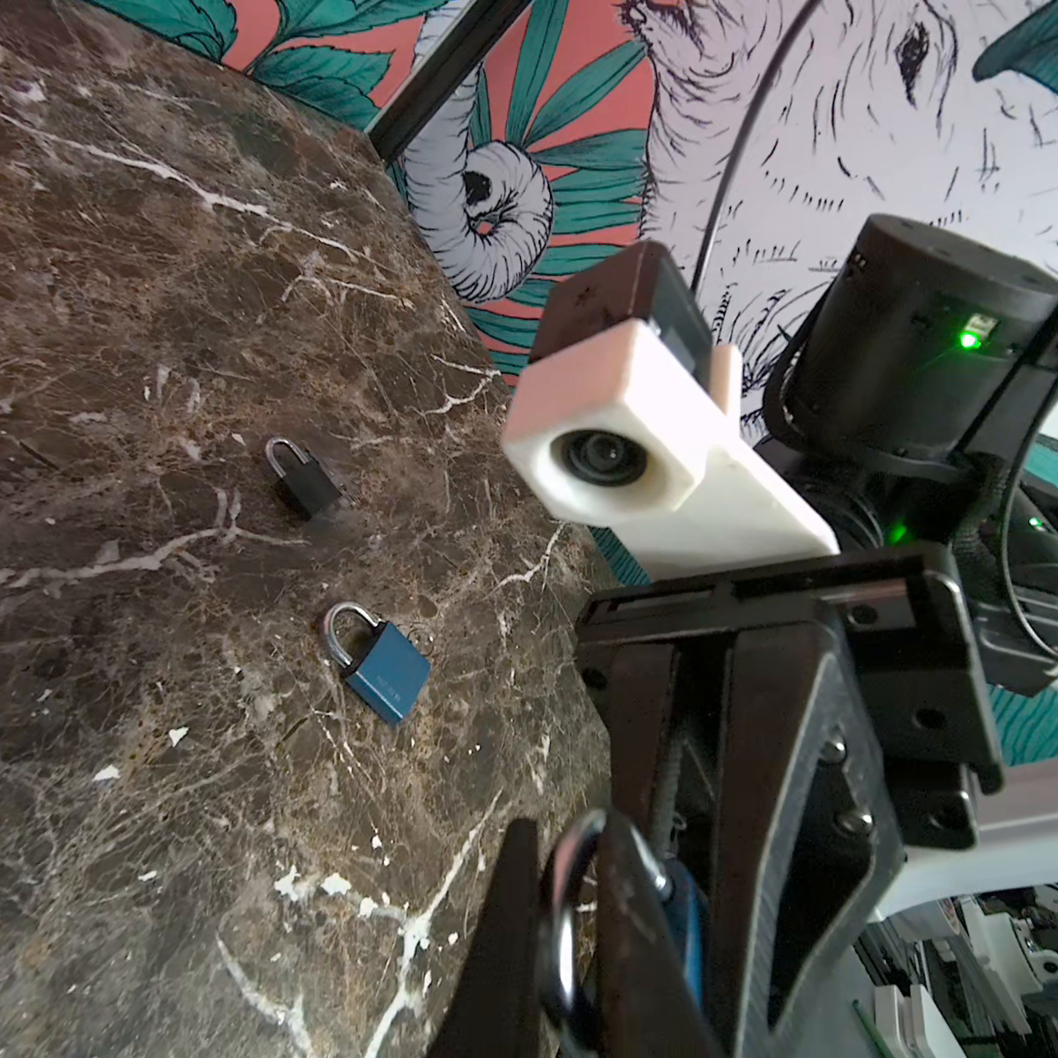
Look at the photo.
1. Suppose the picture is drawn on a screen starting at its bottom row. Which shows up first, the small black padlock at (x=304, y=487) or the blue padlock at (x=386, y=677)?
the blue padlock
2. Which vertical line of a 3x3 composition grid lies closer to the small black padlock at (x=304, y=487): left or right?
left
